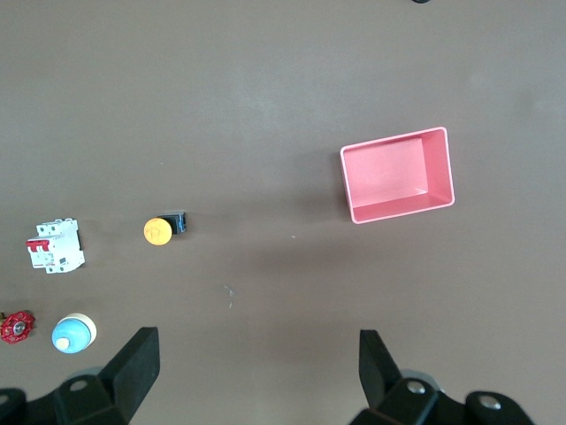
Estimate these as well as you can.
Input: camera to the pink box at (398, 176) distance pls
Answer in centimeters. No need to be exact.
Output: About 53 cm.
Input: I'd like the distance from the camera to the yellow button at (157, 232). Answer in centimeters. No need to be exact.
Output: About 48 cm.
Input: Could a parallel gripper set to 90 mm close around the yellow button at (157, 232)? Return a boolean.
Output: True
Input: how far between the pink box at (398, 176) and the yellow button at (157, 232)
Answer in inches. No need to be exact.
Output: About 14 in.
